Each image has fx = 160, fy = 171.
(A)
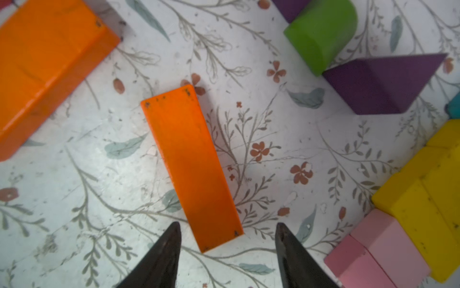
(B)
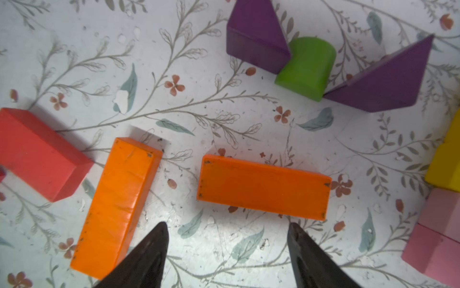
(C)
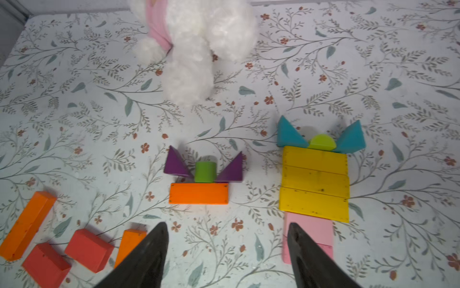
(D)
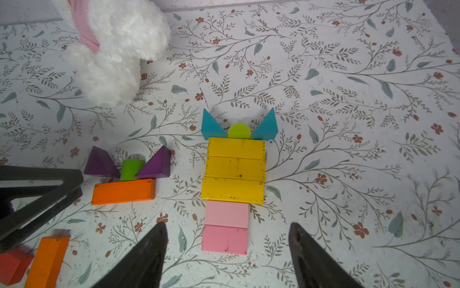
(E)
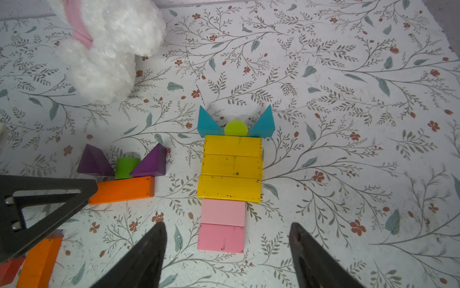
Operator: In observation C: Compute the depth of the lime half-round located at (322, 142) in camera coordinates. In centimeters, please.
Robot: 23.4 centimeters
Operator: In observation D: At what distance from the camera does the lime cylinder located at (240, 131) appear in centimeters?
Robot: 24.7 centimeters
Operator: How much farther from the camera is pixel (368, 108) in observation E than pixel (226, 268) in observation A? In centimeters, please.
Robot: 15.9 centimeters
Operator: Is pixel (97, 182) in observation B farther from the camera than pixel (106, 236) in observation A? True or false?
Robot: true
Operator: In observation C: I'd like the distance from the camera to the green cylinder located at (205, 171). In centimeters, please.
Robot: 24.9 centimeters
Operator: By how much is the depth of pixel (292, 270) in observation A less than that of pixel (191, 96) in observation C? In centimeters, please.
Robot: 17.1 centimeters
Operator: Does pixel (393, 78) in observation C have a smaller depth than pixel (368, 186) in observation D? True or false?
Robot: false
